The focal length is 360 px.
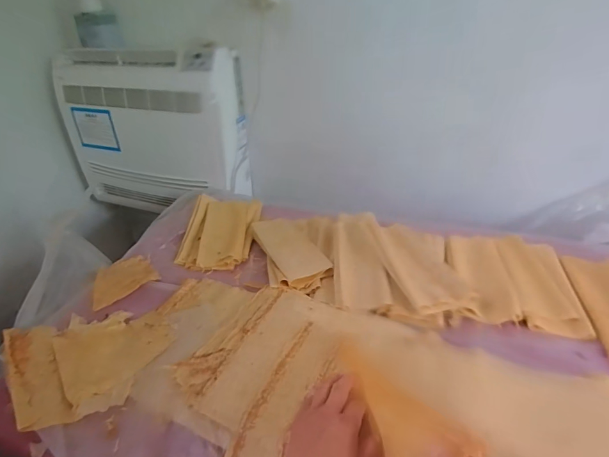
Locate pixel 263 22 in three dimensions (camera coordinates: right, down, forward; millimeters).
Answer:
(-120, -587, 1017)

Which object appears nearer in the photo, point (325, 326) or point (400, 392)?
point (400, 392)

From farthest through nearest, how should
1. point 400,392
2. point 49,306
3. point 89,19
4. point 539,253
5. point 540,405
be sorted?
point 89,19, point 539,253, point 49,306, point 400,392, point 540,405

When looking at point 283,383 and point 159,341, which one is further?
point 159,341

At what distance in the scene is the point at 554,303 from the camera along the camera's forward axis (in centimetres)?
69.5

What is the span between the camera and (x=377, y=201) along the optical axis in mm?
1244

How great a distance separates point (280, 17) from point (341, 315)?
898 mm

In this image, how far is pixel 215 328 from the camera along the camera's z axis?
0.65m

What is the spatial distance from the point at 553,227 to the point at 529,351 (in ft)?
2.14

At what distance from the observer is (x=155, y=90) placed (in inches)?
43.46

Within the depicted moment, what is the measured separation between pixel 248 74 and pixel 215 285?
26.67 inches

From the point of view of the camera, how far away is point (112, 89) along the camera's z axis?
1.12 m

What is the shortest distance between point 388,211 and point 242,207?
1.709 feet

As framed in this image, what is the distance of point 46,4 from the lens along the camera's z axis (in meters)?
1.15

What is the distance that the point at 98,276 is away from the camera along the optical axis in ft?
2.54

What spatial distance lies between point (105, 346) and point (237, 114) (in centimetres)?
79.7

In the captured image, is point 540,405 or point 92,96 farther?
point 92,96

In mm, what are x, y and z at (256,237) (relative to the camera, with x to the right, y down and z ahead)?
(-125, 22, 906)

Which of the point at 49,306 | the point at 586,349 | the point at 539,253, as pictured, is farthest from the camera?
the point at 539,253

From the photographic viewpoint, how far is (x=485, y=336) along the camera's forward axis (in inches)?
23.77

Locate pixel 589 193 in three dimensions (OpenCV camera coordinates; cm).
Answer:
(74.5, -9.2, 102.9)

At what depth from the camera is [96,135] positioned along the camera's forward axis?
4.033 feet

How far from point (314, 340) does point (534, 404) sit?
0.30 metres
